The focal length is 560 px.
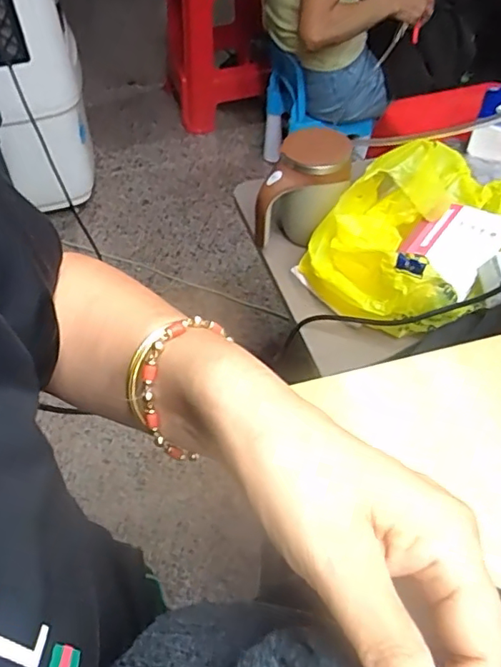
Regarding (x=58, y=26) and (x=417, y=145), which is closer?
(x=417, y=145)

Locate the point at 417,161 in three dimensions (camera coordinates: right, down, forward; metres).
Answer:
(0.192, -0.198, 0.659)

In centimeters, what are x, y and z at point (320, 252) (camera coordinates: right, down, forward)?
(8.6, -9.8, 69.3)

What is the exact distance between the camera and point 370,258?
2.075 ft

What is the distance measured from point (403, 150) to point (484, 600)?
589 mm

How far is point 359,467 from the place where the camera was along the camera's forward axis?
18.7 centimetres

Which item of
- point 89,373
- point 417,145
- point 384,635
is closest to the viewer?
point 384,635

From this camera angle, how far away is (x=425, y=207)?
0.69m

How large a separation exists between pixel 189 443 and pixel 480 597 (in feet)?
0.44

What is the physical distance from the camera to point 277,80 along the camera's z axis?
5.433 ft

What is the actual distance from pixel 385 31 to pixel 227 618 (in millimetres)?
1448

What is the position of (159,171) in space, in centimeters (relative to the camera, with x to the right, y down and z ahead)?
(-30.1, -52.9, 186.0)

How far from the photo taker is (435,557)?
173mm

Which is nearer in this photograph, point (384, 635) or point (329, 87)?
point (384, 635)

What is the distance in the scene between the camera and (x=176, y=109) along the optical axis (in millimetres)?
2088

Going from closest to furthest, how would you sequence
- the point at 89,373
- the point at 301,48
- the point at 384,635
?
1. the point at 384,635
2. the point at 89,373
3. the point at 301,48

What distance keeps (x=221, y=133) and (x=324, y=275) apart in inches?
59.23

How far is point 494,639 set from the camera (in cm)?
16.9

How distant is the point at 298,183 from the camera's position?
2.316 feet

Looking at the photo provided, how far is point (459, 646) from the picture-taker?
171 millimetres

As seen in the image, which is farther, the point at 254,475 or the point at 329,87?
the point at 329,87

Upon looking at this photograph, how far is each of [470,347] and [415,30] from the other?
1.21 m

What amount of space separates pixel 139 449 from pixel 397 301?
0.76 m
